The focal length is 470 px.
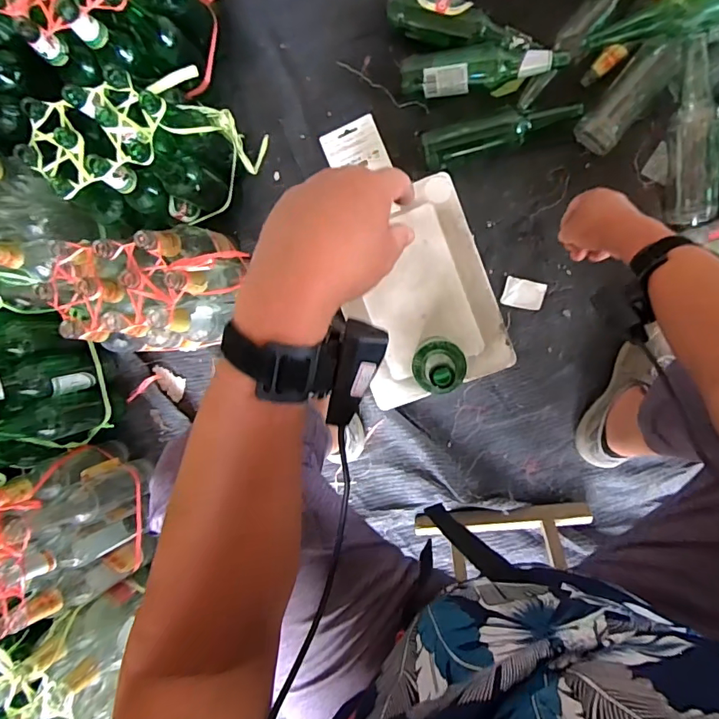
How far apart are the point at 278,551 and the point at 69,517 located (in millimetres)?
648

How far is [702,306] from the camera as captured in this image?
1.247 feet

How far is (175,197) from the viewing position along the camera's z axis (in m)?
0.78

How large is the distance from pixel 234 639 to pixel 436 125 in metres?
0.83

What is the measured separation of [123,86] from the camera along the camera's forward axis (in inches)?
25.70

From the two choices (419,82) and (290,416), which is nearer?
(290,416)

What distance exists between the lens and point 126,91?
657 mm

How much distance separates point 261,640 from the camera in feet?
1.06

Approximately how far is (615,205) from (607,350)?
342 mm

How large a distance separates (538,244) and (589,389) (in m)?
0.27

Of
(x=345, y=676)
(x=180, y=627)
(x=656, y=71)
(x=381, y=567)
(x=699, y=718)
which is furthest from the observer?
(x=656, y=71)

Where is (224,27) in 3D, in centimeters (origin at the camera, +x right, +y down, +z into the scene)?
(-24.5, -60.4, 85.7)

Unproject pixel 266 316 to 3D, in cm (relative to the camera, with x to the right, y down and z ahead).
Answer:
(-5.5, -2.6, 27.9)

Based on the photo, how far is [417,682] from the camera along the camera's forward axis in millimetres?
324

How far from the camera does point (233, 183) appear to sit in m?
0.86

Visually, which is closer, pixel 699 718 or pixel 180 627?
pixel 699 718

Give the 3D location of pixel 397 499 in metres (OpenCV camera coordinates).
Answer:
(0.070, 0.258, 0.867)

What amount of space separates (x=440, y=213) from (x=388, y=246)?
44.1cm

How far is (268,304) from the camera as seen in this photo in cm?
27.9

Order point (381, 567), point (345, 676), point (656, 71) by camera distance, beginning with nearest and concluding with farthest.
point (345, 676) < point (381, 567) < point (656, 71)

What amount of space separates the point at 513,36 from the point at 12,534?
110.7cm

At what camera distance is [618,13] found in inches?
29.80

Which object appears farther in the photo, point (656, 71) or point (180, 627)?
point (656, 71)
